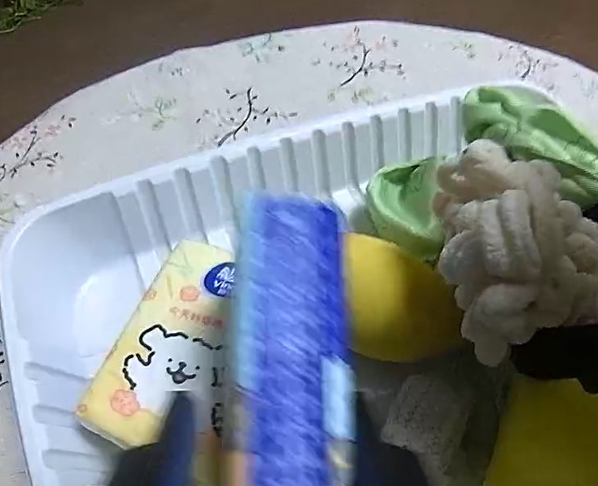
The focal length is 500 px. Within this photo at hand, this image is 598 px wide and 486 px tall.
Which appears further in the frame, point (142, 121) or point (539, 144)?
point (142, 121)

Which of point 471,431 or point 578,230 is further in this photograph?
point 471,431

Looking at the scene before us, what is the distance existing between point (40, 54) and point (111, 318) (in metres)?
1.156

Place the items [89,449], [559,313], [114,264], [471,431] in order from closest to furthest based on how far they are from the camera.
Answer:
[559,313] → [89,449] → [471,431] → [114,264]

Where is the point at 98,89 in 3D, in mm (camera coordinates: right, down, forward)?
(-113, -90, 264)

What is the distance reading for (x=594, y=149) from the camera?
158 millimetres

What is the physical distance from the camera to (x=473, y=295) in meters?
0.125

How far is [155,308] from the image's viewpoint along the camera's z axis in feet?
0.524

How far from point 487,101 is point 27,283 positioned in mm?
188

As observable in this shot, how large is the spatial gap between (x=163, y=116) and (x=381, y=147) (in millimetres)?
114

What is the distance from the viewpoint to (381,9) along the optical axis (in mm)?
1205

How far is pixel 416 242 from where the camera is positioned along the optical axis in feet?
0.614

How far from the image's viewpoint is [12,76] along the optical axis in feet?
3.337

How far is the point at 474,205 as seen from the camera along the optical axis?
5.09 inches

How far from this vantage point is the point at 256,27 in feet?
3.680

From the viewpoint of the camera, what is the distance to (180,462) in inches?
3.53

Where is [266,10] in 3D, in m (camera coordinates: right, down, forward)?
(-0.074, -0.587, 1.169)

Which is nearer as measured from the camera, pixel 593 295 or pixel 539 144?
pixel 593 295

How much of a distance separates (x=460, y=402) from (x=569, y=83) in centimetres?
24.5

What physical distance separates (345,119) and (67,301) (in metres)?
0.139

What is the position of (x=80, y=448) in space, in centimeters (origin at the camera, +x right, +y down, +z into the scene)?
(-6.9, 6.5, 13.9)

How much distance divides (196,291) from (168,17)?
1.174m

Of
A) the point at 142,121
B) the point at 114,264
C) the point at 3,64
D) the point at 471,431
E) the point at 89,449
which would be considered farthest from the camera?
the point at 3,64
